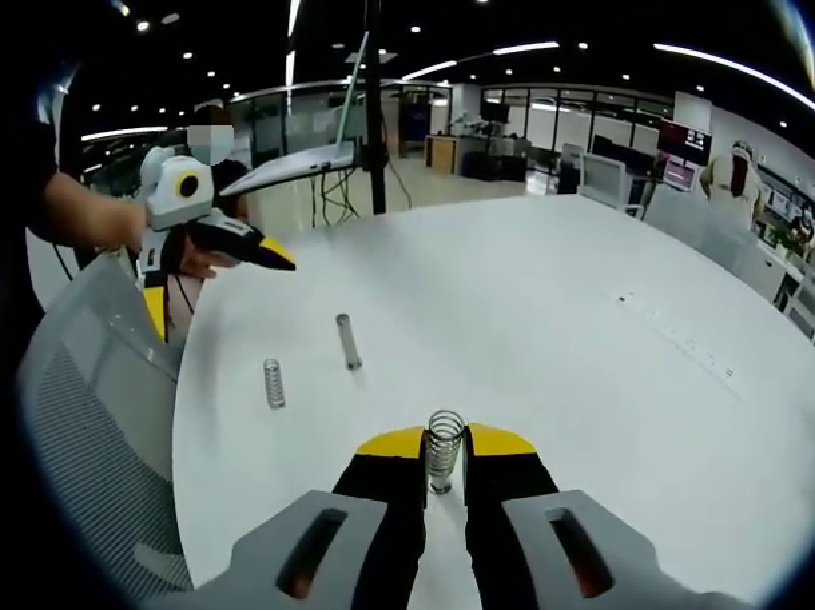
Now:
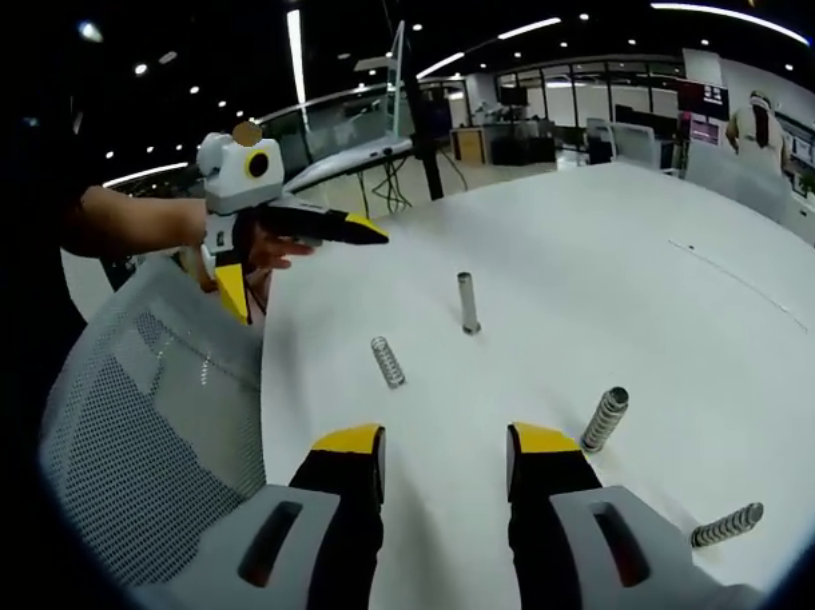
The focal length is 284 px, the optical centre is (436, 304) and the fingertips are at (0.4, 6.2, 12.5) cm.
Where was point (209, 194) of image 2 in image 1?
[147, 206]
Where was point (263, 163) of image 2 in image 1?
[194, 184]
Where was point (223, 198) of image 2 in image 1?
[157, 215]
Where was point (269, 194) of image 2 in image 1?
[198, 211]
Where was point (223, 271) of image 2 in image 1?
[148, 292]
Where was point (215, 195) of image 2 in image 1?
[151, 211]
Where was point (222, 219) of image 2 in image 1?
[155, 235]
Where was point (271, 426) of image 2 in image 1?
[182, 426]
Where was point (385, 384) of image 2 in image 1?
[267, 404]
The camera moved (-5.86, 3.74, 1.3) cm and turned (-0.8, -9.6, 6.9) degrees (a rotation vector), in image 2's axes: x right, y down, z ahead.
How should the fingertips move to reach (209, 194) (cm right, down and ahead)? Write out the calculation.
Same point in image 1: (147, 206)
Lens distortion: too large to triangulate
Depth by eye ~ 17.8 cm
Right of the camera ~ -20.4 cm
Down from the camera ~ -9.9 cm
From the fingertips = (right, down, depth) - fingertips = (-20.4, -9.9, 17.8) - (0.4, 6.2, 12.5) = (-20.8, -16.1, 5.3) cm
Between the fingers? no
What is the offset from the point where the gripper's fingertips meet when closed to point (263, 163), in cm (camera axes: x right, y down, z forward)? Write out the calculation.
Same point in image 1: (194, 184)
Lens distortion: too large to triangulate
Depth by eye ~ 19.6 cm
Right of the camera ~ -15.5 cm
Down from the camera ~ -12.7 cm
From the fingertips = (right, down, depth) - fingertips = (-15.5, -12.7, 19.6) - (0.4, 6.2, 12.5) = (-15.9, -18.9, 7.1) cm
Between the fingers? no
